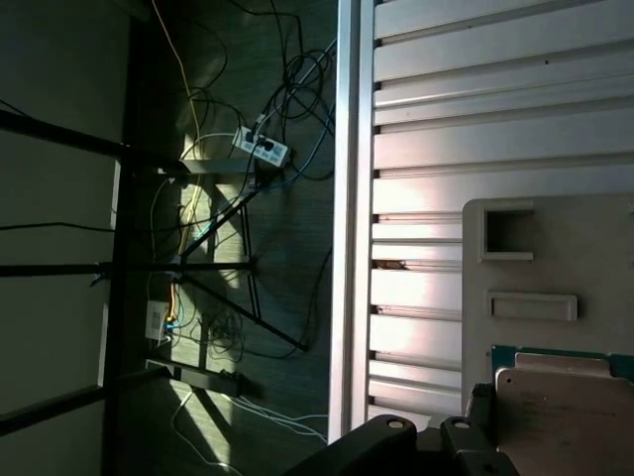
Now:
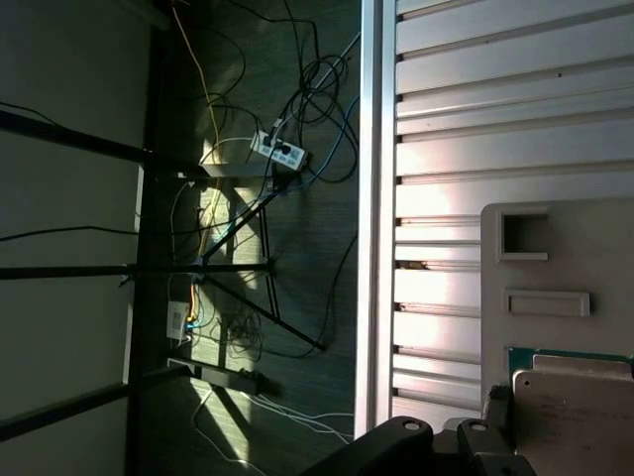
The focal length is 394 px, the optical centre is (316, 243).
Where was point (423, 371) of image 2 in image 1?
[400, 378]
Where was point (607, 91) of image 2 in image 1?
[596, 80]
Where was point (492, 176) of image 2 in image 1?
[475, 169]
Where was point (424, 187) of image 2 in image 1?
[403, 182]
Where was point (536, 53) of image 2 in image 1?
[522, 38]
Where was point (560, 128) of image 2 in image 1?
[546, 119]
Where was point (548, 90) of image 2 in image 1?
[534, 79]
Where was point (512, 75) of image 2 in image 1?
[497, 63]
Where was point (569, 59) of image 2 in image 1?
[556, 46]
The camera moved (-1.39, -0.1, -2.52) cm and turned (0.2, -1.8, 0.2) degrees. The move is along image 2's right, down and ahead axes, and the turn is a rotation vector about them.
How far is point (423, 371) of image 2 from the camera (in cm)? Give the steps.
Same point in image 1: (400, 378)
Lens distortion: small
Corrected for the turn = (400, 378) rotated by (-0.2, 1.8, -0.2) degrees = (414, 380)
Disparity in x = 414 − 423 = -9 px, too small to triangulate
Estimated depth ≈ 34.4 cm
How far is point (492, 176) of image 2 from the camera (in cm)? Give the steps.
Same point in image 1: (475, 169)
Lens distortion: small
Corrected for the turn = (475, 169) rotated by (-0.2, 1.8, -0.2) degrees = (489, 169)
Disparity in y = 169 − 176 = -7 px, too small to triangulate
Estimated depth ≈ 33.4 cm
